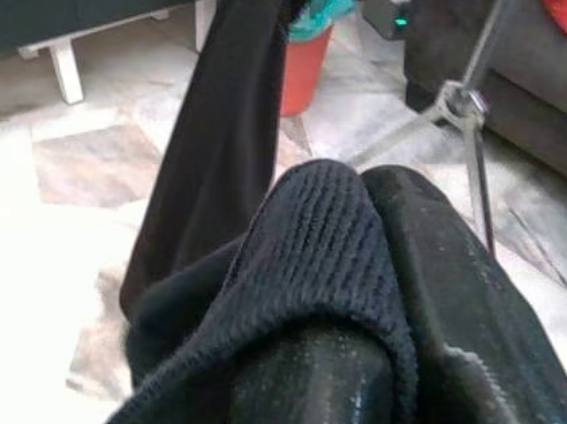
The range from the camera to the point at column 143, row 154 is 113.2 cm.
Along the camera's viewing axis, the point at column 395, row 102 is 132.8 cm out.
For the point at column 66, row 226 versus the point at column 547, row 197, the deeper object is the point at column 547, row 197.
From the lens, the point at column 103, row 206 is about 102.5 cm away.
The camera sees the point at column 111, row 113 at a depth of 120.9 cm.
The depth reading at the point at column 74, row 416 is 76.1 cm.
